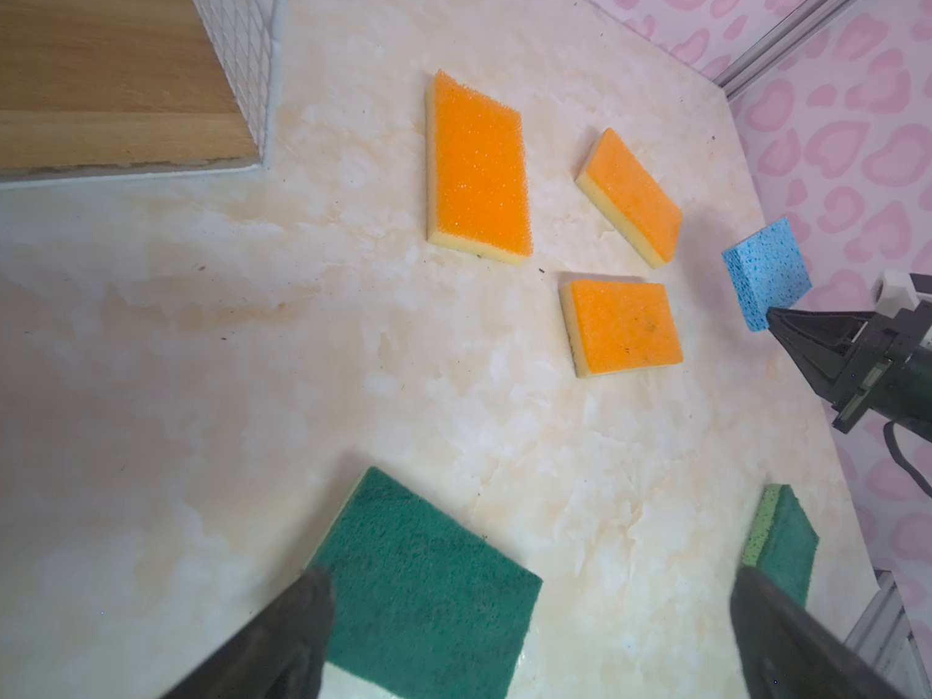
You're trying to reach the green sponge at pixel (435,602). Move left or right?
left

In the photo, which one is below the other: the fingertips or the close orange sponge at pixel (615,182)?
the fingertips

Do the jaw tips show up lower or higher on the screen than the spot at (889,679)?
higher

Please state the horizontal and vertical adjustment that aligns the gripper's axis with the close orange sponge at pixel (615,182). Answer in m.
0.085 metres right / 0.051 metres up

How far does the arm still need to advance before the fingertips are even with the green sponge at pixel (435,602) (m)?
0.064 metres

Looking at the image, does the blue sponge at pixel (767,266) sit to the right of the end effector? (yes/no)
yes

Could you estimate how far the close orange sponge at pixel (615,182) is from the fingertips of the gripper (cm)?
35.2 centimetres

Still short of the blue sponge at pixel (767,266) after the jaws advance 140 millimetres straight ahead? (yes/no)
yes

